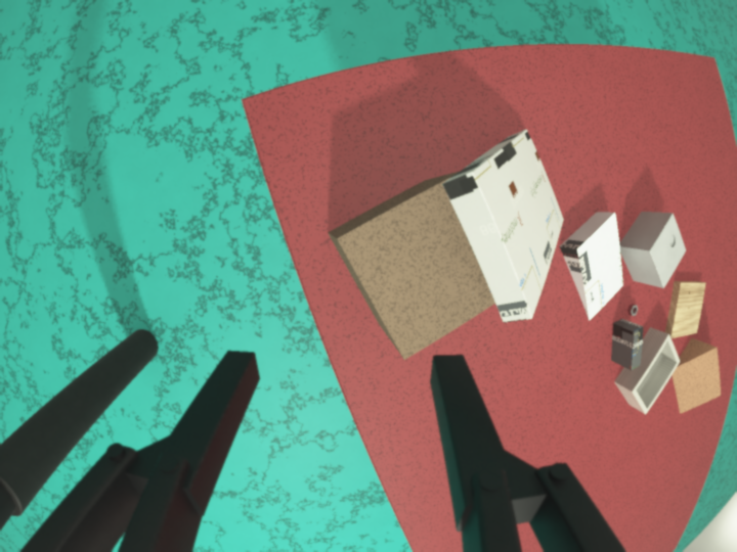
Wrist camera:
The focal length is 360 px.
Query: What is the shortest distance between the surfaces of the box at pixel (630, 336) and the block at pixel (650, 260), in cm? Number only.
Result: 5
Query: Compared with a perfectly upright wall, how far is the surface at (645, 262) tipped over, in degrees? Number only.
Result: 0
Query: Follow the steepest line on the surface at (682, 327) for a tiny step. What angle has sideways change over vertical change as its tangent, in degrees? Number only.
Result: 90
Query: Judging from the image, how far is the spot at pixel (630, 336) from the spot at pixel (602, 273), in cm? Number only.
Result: 9
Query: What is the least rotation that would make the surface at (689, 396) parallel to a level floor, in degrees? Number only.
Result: 38
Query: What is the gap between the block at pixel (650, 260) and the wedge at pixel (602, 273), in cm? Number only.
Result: 1
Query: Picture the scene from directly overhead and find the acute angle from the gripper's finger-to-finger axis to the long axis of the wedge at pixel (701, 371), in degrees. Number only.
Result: 49
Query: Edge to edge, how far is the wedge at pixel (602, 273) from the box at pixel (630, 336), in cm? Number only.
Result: 3
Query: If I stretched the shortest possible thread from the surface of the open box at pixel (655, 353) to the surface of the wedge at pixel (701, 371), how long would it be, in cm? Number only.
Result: 5
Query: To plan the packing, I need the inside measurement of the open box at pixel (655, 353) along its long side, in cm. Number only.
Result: 8
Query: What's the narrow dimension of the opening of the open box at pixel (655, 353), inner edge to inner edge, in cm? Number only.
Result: 6
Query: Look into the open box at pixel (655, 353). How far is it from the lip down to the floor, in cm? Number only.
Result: 3
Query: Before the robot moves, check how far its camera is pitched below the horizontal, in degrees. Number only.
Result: 76
